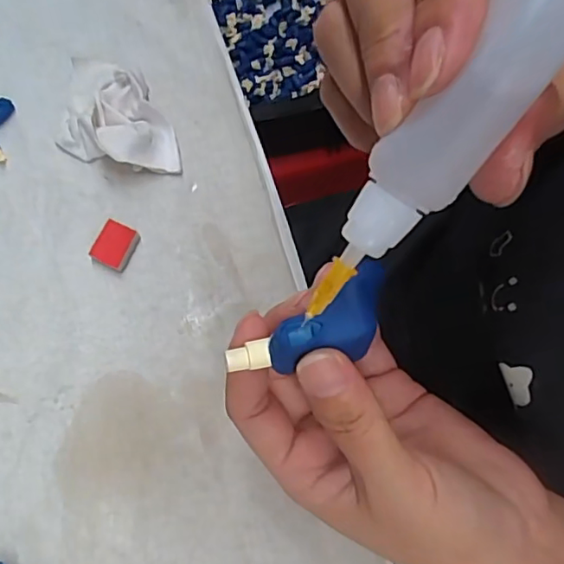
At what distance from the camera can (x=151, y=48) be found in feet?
1.043

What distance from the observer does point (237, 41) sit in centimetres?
61.4

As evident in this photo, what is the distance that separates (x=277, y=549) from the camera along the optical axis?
22.2cm

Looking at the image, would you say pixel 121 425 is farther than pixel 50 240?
No

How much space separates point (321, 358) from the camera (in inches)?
6.30

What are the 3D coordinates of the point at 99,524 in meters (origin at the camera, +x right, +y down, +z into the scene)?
(-0.081, 0.107, 0.218)

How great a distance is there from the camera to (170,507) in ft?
0.738

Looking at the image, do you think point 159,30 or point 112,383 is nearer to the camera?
point 112,383

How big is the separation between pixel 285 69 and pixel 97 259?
16.06 inches

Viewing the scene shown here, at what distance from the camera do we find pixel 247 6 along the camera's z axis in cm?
64.1

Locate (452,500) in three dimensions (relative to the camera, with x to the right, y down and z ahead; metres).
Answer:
(0.052, 0.068, 0.168)

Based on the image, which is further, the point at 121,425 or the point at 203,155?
the point at 203,155

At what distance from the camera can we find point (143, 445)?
0.768ft

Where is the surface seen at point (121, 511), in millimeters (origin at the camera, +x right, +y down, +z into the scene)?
(-71, 102, 222)

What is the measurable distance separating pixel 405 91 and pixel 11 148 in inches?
9.10

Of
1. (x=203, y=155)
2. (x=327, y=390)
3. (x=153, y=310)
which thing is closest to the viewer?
(x=327, y=390)

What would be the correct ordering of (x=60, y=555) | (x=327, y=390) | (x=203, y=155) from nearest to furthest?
(x=327, y=390)
(x=60, y=555)
(x=203, y=155)

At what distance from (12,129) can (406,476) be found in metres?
0.267

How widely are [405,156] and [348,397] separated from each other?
0.070m

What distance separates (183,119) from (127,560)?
224 mm

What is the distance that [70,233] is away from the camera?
0.270 meters

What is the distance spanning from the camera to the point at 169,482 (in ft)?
0.751

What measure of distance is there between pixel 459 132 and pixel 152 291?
17.3 cm
